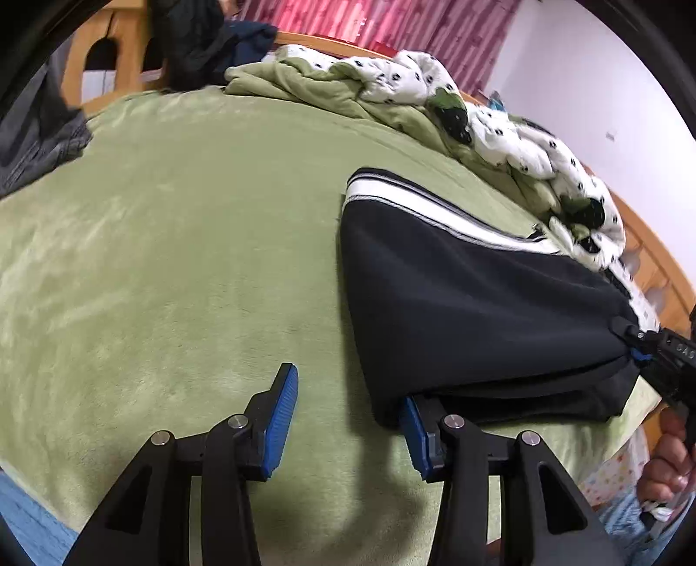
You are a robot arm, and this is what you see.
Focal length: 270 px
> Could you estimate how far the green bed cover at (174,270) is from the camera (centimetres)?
It's roughly 14.1cm from the lens.
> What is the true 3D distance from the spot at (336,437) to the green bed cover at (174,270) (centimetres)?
About 13.3cm apart.
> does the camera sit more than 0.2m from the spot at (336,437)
No.
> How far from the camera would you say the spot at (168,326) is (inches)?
The spot at (168,326) sits about 4.7in away.
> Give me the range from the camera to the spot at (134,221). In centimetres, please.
15.4cm.
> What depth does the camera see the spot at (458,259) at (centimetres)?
Roughly 18.5cm from the viewpoint.
